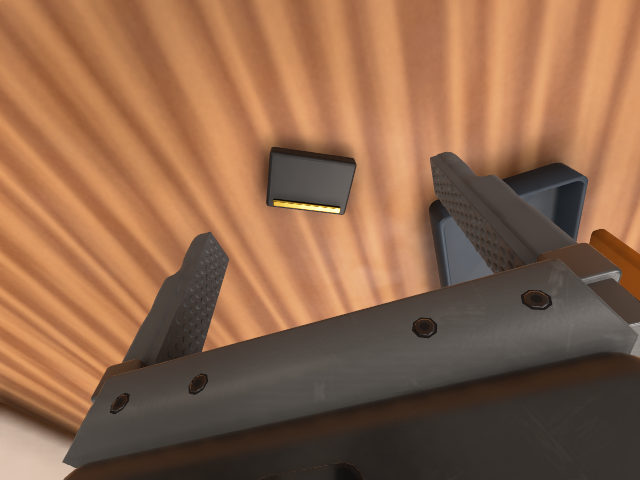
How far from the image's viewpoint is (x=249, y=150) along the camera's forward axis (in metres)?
0.172

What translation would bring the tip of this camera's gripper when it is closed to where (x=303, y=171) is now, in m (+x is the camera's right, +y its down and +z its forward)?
(-0.009, -0.024, 0.016)

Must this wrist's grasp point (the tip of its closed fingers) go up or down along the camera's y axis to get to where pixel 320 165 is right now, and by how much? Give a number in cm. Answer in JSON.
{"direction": "up", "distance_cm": 2.7}

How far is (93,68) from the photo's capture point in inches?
5.70

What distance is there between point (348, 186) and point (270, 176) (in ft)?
0.145

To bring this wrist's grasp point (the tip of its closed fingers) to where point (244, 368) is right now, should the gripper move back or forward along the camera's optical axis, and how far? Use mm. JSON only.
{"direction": "back", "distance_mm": 86}

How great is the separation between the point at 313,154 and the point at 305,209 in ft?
0.104

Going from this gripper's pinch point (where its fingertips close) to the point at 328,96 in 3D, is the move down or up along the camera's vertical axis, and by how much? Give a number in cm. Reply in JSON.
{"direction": "up", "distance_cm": 5.9}

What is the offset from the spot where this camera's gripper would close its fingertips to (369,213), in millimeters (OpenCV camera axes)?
(32, -3, 46)

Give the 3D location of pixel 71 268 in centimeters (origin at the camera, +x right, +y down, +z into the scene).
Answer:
(-17.2, 2.0, 21.4)

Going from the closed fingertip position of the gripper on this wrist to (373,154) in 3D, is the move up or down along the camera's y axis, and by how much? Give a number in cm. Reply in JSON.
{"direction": "up", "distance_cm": 3.5}

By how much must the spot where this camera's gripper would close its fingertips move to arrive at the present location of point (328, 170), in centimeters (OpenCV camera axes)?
(0.5, -2.5, 1.6)

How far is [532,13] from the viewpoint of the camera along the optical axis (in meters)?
0.141

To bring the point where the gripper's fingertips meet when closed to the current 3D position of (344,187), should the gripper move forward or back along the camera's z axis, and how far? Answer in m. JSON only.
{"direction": "forward", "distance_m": 0.023}

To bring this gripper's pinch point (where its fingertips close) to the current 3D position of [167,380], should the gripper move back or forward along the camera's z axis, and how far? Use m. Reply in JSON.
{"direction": "back", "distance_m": 0.082}

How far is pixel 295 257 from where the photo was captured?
0.219 m

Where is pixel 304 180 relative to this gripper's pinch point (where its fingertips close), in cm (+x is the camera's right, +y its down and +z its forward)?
(-0.9, -2.0, 1.9)

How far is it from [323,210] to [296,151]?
37 mm

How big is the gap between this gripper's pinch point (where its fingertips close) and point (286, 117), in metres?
0.054

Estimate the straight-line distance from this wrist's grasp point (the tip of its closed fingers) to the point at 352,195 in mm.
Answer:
45
